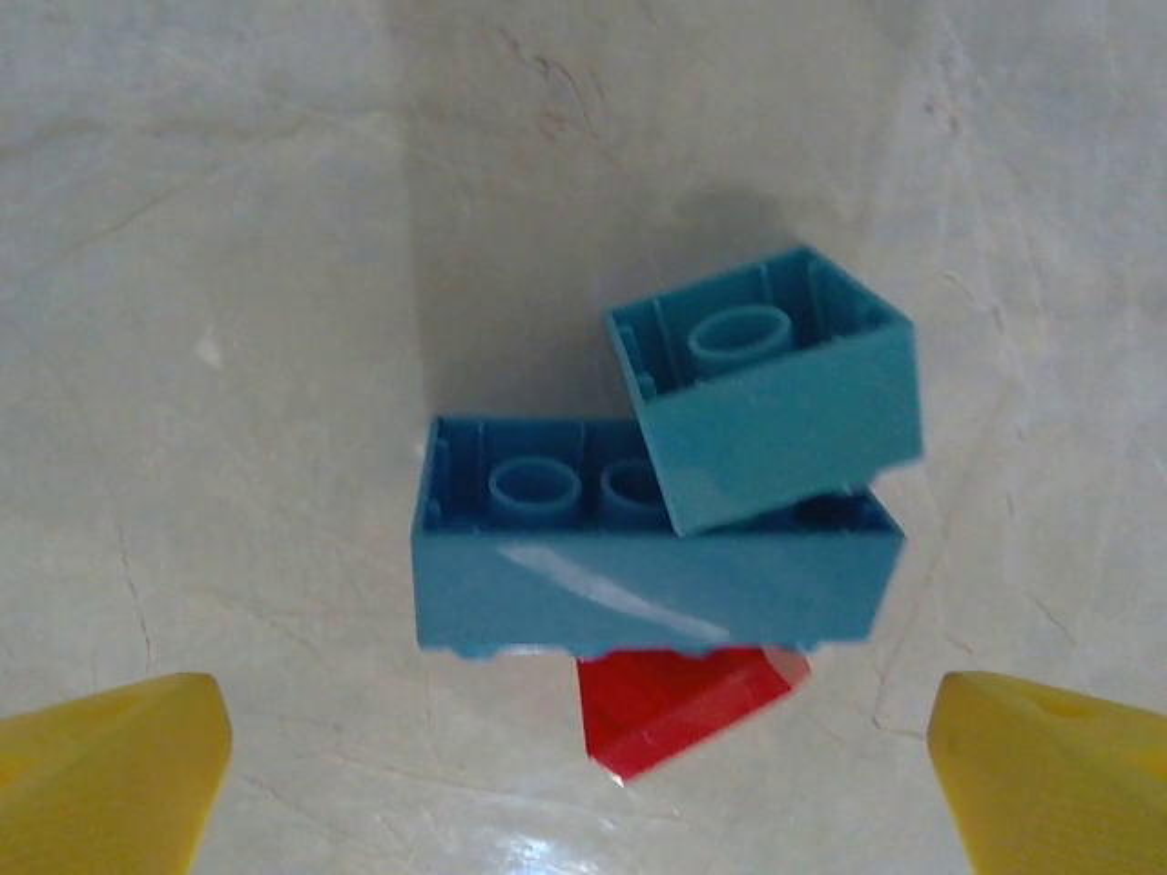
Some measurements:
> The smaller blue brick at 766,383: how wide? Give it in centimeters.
3.1
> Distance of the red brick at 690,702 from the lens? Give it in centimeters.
10.5
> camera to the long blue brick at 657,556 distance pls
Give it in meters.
0.090
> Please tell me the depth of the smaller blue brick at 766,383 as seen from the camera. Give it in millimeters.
79
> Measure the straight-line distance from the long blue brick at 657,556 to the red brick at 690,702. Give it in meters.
0.029
